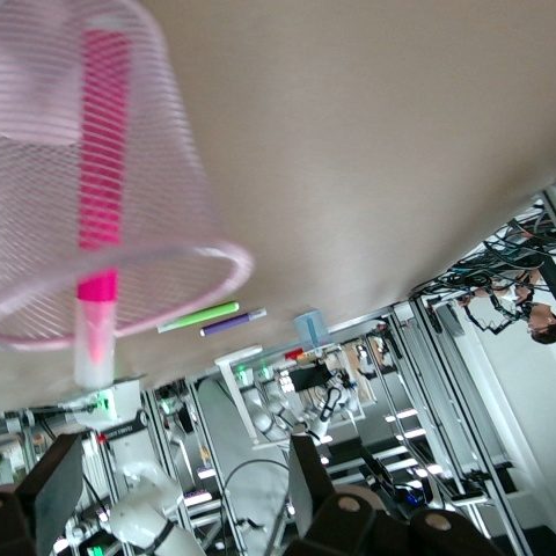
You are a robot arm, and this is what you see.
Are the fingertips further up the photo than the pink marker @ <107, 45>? no
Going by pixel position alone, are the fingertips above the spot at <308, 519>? yes
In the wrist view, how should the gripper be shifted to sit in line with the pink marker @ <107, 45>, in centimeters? 2.2 left; 13.5 up
